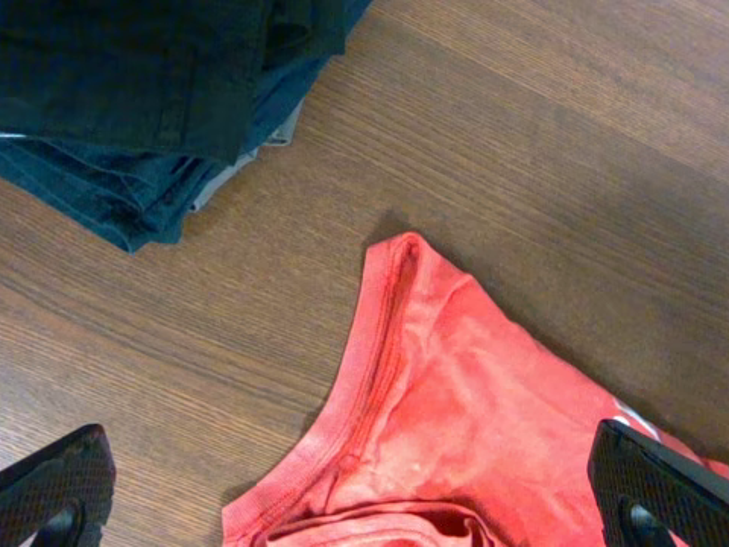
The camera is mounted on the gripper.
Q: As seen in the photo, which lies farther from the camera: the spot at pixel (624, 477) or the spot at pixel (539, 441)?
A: the spot at pixel (539, 441)
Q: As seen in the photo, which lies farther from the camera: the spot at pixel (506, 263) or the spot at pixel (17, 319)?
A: the spot at pixel (506, 263)
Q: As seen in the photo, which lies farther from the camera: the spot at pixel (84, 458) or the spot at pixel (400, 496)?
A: the spot at pixel (400, 496)
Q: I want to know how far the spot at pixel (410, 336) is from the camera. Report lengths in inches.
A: 12.0 inches
